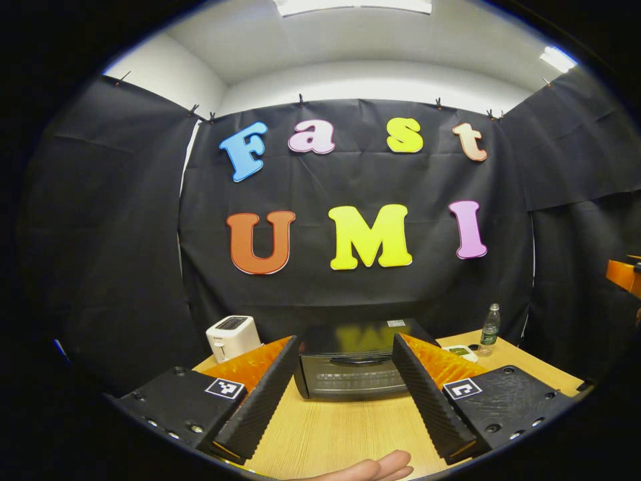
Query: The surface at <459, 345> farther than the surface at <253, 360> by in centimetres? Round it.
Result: 44 cm behind.
